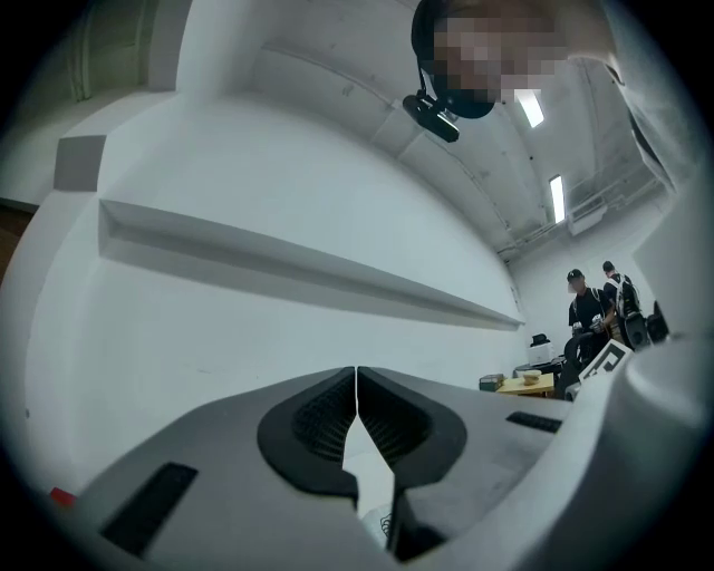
| depth to the point at (280, 151) (meters) | 0.704 |
| camera-to-point at (288, 168) distance (meters) | 0.681 |
| the point at (471, 348) depth (meters) | 1.241 |
| real distance the point at (222, 168) to the point at (288, 168) (meters) | 0.299 |
| viewer distance to the point at (222, 168) (meters) | 0.492 |
| straight-line distance the point at (468, 178) to the point at (471, 348) (meters) | 2.110 |
